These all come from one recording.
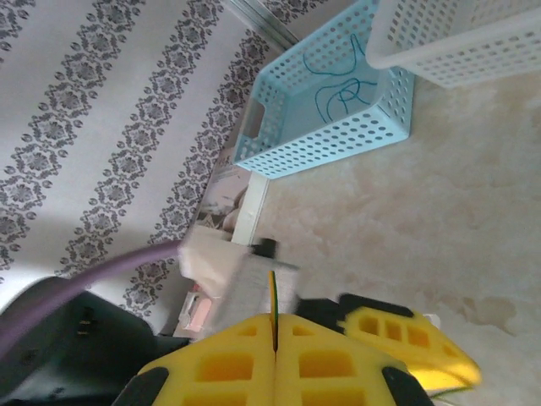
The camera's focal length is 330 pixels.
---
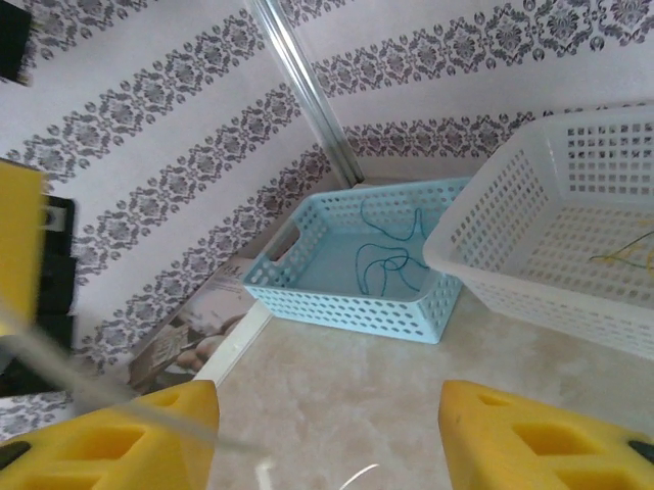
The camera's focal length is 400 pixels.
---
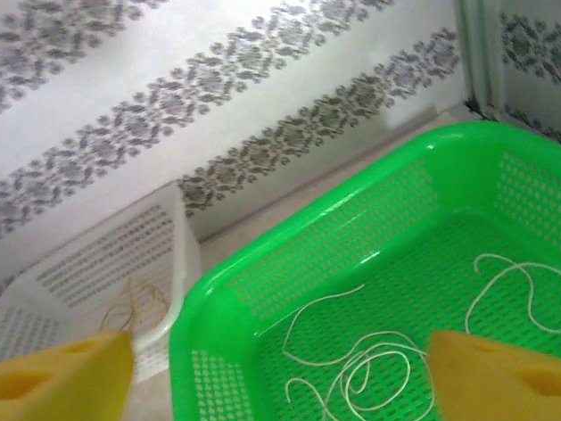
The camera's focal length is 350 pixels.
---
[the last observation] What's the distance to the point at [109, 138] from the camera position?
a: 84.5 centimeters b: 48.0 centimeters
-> b
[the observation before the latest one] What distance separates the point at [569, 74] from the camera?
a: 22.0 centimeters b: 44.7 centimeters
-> b
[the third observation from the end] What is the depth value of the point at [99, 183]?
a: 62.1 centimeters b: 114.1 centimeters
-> a
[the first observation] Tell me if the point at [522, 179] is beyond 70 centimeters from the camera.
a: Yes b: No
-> b
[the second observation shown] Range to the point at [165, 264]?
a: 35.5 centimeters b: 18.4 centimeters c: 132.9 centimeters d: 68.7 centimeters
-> d
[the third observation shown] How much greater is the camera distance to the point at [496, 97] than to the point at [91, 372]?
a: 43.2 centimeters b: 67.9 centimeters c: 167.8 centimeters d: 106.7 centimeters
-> a
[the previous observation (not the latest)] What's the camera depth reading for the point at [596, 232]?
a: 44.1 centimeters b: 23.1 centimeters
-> a
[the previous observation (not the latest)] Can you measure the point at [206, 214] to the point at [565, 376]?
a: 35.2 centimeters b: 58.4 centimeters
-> b
